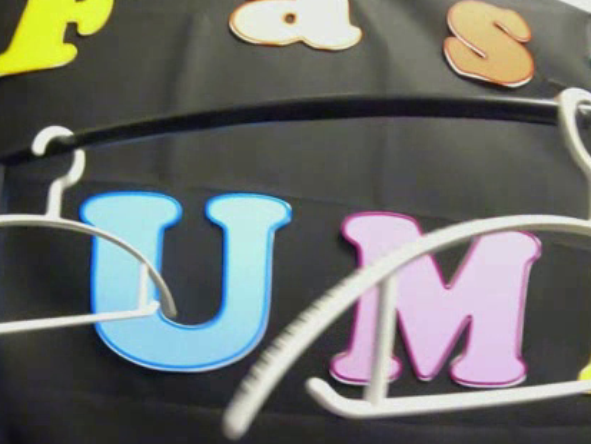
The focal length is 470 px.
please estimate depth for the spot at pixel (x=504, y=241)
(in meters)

Around 0.74 meters.

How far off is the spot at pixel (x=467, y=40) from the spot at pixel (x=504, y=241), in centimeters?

Around 47 centimeters.

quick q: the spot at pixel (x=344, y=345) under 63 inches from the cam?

Yep.

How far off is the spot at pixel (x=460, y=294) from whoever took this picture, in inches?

Around 29 inches.

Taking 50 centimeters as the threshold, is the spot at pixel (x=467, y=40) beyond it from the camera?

Yep.

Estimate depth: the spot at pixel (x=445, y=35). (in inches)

Around 33 inches.

